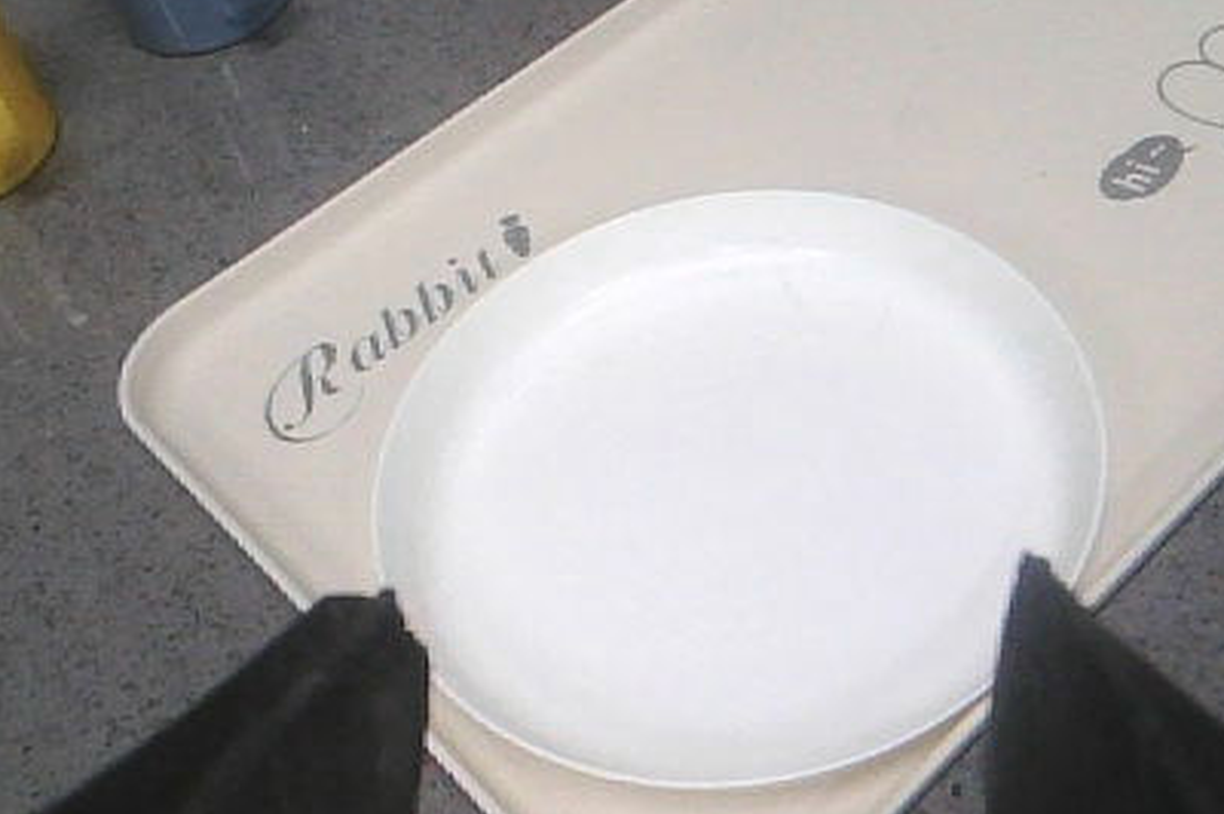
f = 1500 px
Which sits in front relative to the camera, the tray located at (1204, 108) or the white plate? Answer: Pretty sure it's the white plate.
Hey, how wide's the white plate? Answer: It's about 0.181 metres across.
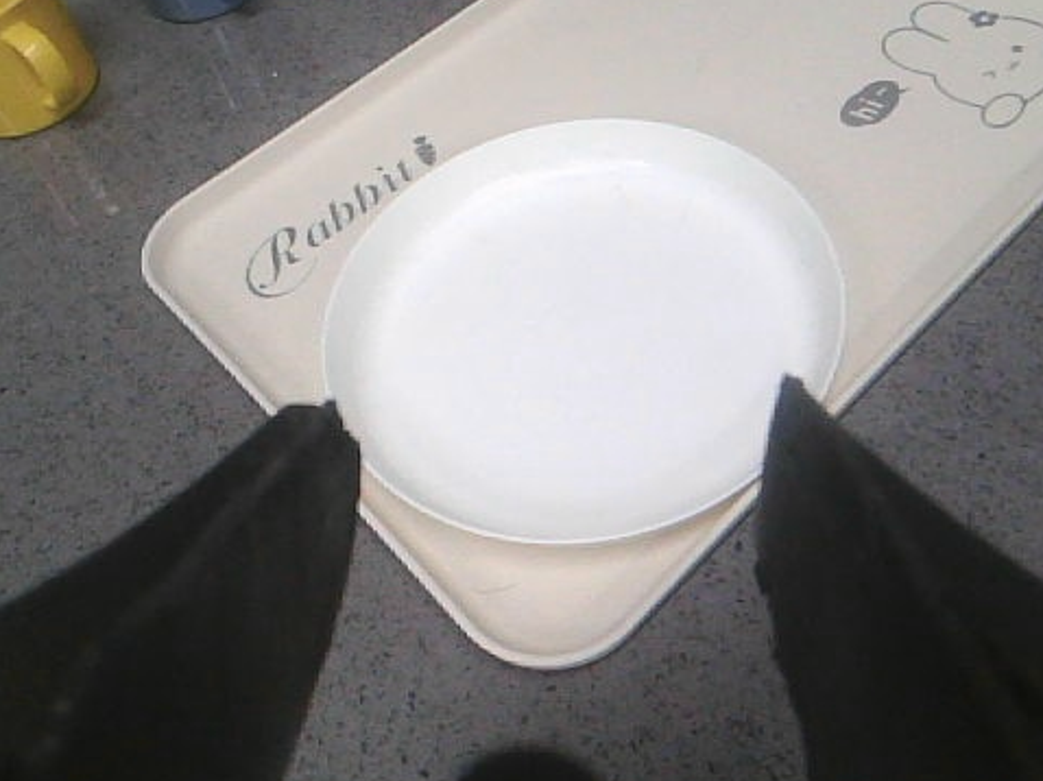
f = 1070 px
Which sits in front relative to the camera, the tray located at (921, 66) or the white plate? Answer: Pretty sure it's the white plate.
